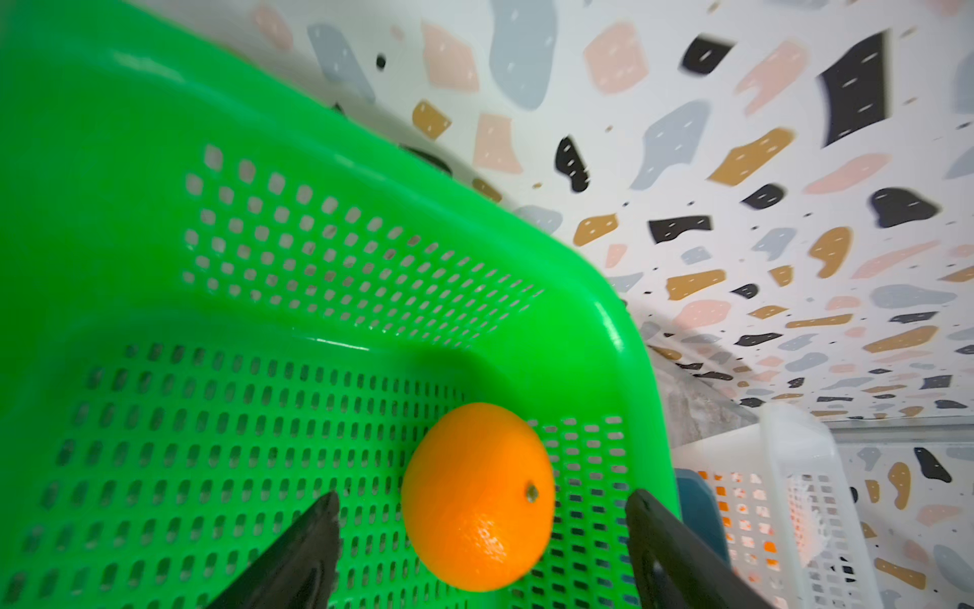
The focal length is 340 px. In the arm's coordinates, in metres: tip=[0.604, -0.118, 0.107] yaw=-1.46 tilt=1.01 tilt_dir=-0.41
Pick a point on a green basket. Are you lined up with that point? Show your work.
Green basket: at (265, 295)
Going straight down, the gripper lands at: (366, 488)
Offset right in the image ≈ -0.057 m
Offset up in the image ≈ 0.068 m
Image right, in the arm's axes = (cos(yaw), sin(yaw)) = (cos(-1.46), sin(-1.46)) = (0.111, -0.994)
Image up, in the arm's axes = (-sin(yaw), cos(yaw)) = (0.994, 0.111)
Move = offset right × image right + offset up × image up = -0.057 × (0.111, -0.994) + 0.068 × (0.994, 0.111) = (0.061, 0.064) m
Target = tip + move = (0.604, -0.118) + (0.061, 0.064) = (0.665, -0.054) m
Length of the move = √(0.061² + 0.064²) = 0.088 m
Lined up (within 0.02 m)? 0.088 ≥ 0.02, so no
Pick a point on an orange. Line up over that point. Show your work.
Orange: at (478, 483)
Going straight down, the gripper lands at: (366, 488)
Offset right in the image ≈ 0.024 m
Offset up in the image ≈ 0.003 m
Image right, in the arm's axes = (cos(yaw), sin(yaw)) = (cos(-1.46), sin(-1.46)) = (0.111, -0.994)
Image up, in the arm's axes = (-sin(yaw), cos(yaw)) = (0.994, 0.111)
Move = offset right × image right + offset up × image up = 0.024 × (0.111, -0.994) + 0.003 × (0.994, 0.111) = (0.006, -0.024) m
Target = tip + move = (0.604, -0.118) + (0.006, -0.024) = (0.610, -0.142) m
Length of the move = √(0.006² + (-0.024)²) = 0.025 m
Lined up before moving (within 0.02 m)? 0.025 ≥ 0.02, so no
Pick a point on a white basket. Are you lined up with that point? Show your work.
White basket: at (769, 468)
Going straight down, the gripper lands at: (366, 488)
Offset right in the image ≈ 0.246 m
Offset up in the image ≈ 0.004 m
Image right, in the arm's axes = (cos(yaw), sin(yaw)) = (cos(-1.46), sin(-1.46)) = (0.111, -0.994)
Image up, in the arm's axes = (-sin(yaw), cos(yaw)) = (0.994, 0.111)
Move = offset right × image right + offset up × image up = 0.246 × (0.111, -0.994) + 0.004 × (0.994, 0.111) = (0.031, -0.244) m
Target = tip + move = (0.604, -0.118) + (0.031, -0.244) = (0.635, -0.362) m
Length of the move = √(0.031² + (-0.244)²) = 0.246 m
Lined up (within 0.02 m)? 0.246 ≥ 0.02, so no
